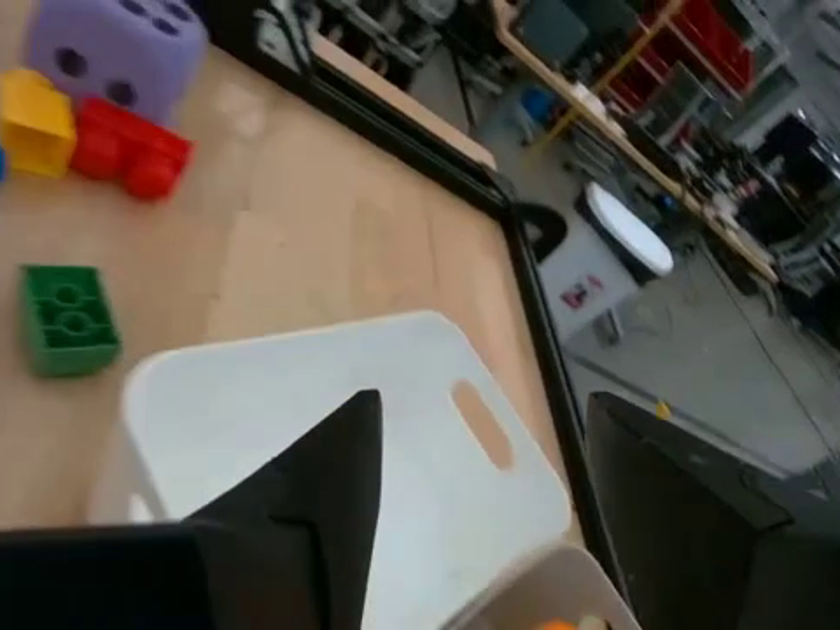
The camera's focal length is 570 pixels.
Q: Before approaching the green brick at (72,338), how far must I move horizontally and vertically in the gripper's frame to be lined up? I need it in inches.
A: 6.7 in left, 1.6 in down
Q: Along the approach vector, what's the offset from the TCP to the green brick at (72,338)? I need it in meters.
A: approx. 0.132 m
